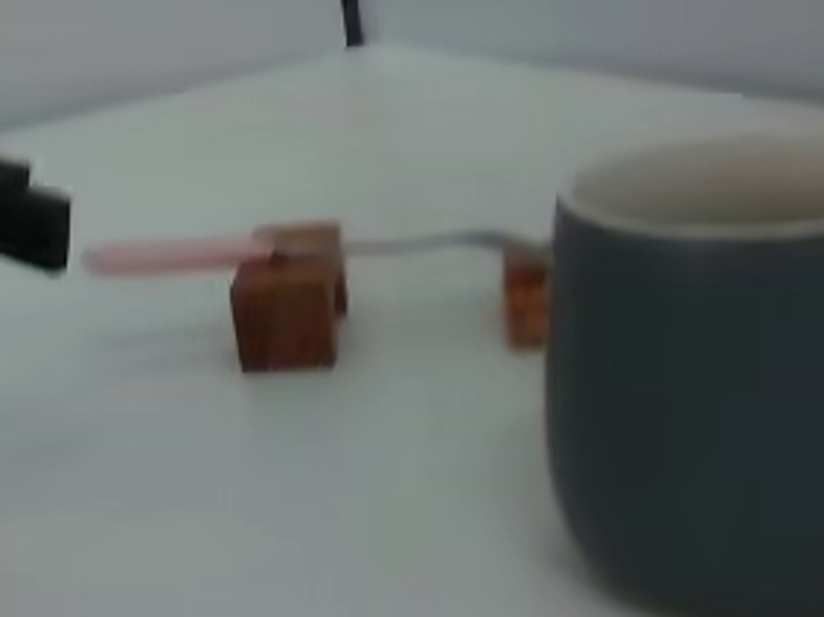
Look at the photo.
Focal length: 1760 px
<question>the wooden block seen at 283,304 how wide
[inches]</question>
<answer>1.2</answer>
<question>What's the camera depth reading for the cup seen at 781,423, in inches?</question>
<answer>13.4</answer>
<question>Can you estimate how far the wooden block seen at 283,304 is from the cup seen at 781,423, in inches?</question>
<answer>8.1</answer>
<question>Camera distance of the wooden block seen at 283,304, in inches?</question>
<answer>20.7</answer>
